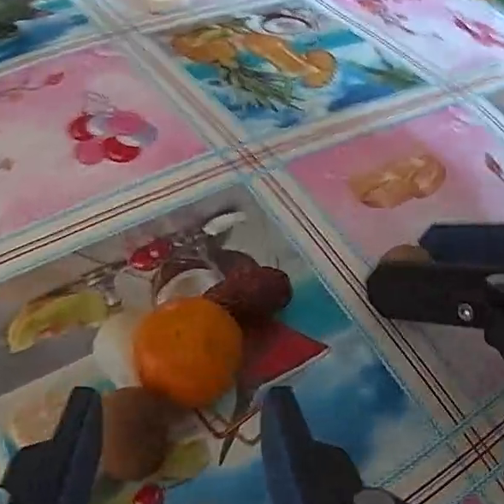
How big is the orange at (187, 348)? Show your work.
Real span ≈ 3.1 cm
Opposite edges: (139, 324), (236, 374)
Apparent span = √((236 - 139)² + (374 - 324)²) = 109 px
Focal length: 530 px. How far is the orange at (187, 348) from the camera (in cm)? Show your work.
Depth = focal length · real span / apparent span = 530 · 3.1 / 109 = 15.1 cm
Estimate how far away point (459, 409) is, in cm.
15.1
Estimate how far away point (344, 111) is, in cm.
24.5
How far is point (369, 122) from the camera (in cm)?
24.0
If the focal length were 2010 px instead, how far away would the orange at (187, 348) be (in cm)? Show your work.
Depth = focal length · real span / apparent span = 2010 · 3.1 / 109 = 57.2 cm
